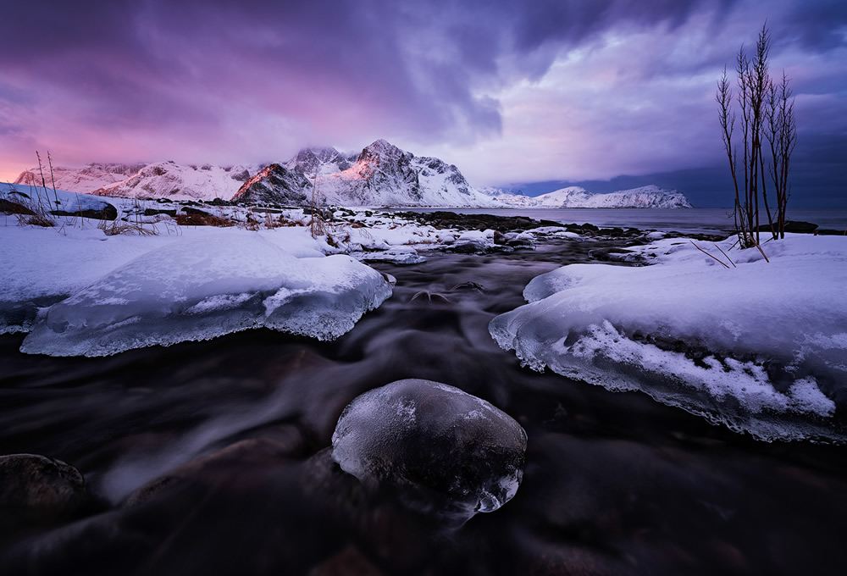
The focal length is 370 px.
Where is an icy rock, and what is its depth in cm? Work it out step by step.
Location: (208, 297)
Edge pixels: (33, 328), (381, 277)
Size in pixels = √((381 - 33)² + (328 - 277)²) = 352 px
Physical size ≈ 135.0 cm
Depth = focal length · physical size / size in pixels = 370 · 135.0 / 352 = 141.9 cm
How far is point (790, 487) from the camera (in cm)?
133.1
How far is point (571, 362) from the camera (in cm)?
138.8
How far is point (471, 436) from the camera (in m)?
1.336
